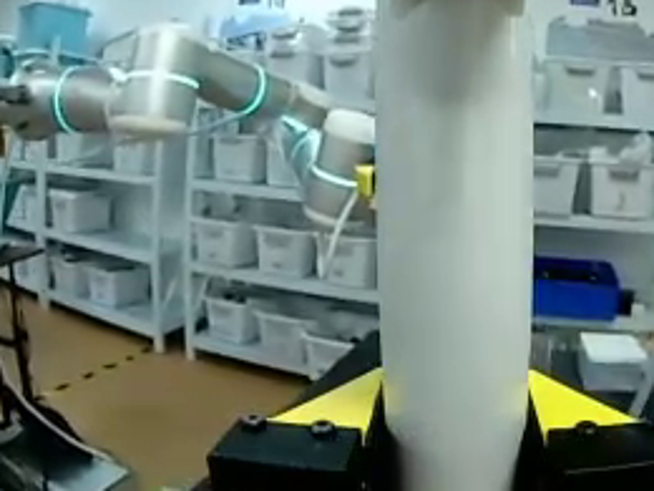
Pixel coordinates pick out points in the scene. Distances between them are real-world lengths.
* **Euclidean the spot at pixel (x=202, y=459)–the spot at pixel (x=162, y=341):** 1.13 m
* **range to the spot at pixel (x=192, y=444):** 1.98 m
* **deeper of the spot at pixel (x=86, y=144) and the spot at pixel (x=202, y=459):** the spot at pixel (x=86, y=144)
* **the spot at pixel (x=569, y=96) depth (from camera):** 1.94 m
